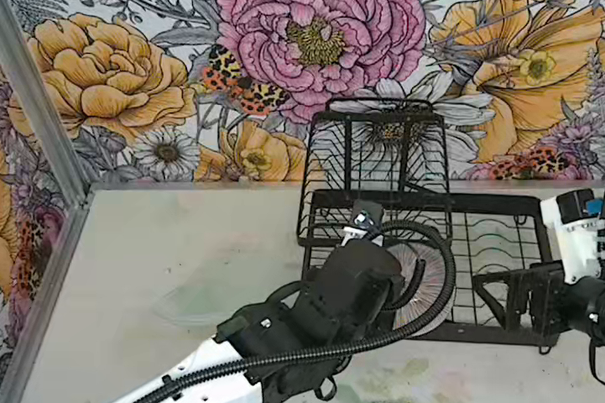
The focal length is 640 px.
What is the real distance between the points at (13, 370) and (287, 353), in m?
0.737
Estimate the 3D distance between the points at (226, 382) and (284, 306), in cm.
11.3
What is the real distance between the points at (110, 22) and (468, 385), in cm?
80.1
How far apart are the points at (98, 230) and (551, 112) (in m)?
0.861
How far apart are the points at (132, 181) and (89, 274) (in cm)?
24.0
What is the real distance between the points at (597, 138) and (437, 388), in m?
0.584
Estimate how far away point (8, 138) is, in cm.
104.5
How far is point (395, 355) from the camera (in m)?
1.000
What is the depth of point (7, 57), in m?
1.016
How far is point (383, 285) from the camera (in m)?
0.559
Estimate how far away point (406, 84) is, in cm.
110.7
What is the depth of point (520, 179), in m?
1.295
